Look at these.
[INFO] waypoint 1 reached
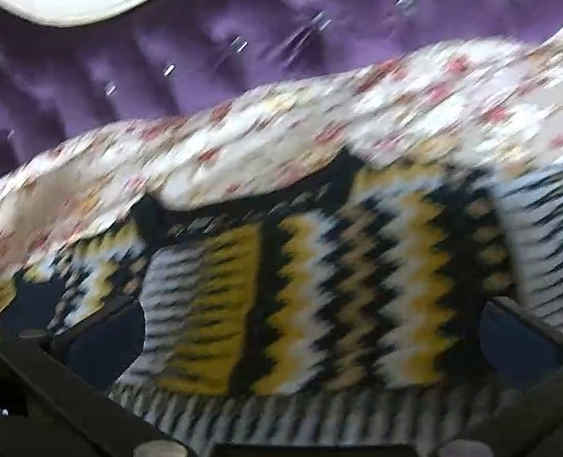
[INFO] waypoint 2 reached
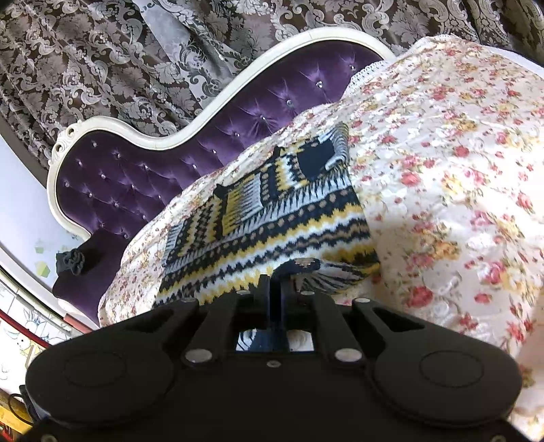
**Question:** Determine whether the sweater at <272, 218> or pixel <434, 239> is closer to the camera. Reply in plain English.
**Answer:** Between pixel <434, 239> and the sweater at <272, 218>, the nearer to the camera turns out to be pixel <434, 239>.

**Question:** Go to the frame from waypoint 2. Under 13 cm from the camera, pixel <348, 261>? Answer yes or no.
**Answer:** No

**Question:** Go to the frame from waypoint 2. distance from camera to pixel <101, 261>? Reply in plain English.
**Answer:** Pixel <101, 261> has a depth from the camera of 73.1 cm.

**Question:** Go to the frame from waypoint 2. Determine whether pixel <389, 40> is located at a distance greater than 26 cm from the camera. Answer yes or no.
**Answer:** Yes

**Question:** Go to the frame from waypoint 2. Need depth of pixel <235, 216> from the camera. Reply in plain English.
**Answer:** The scene depth at pixel <235, 216> is 42.1 cm.

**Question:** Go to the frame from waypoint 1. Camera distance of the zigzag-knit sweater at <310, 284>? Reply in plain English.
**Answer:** The estimated depth of the zigzag-knit sweater at <310, 284> from the camera is 27.3 cm.

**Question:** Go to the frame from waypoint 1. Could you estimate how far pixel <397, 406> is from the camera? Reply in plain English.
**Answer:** The estimated depth of pixel <397, 406> from the camera is 20.4 cm.

